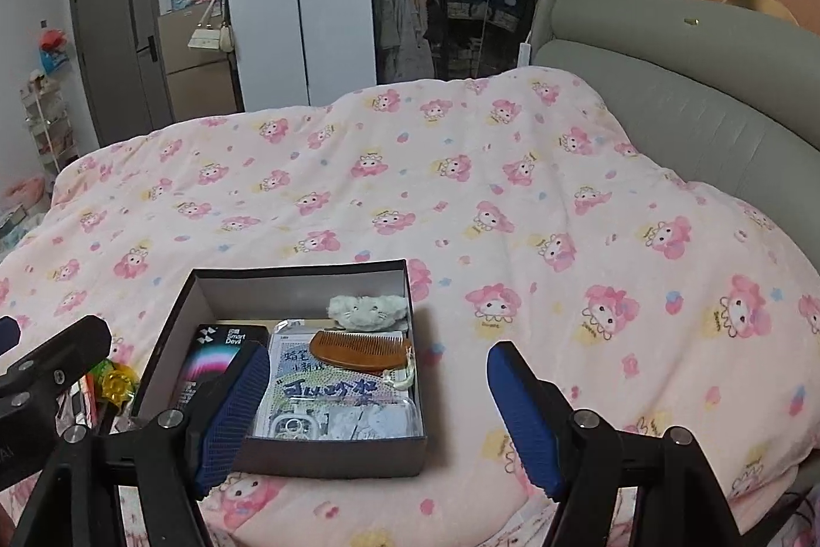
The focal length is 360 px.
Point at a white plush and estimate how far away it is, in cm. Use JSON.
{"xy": [365, 312], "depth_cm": 44.5}
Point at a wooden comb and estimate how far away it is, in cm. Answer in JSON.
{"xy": [362, 351], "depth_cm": 42.0}
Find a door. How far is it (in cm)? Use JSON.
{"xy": [113, 42], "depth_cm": 184.2}
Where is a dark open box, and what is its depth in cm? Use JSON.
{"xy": [336, 458], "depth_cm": 29.3}
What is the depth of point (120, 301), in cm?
53.7
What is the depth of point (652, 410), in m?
0.27
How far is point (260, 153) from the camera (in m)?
0.92
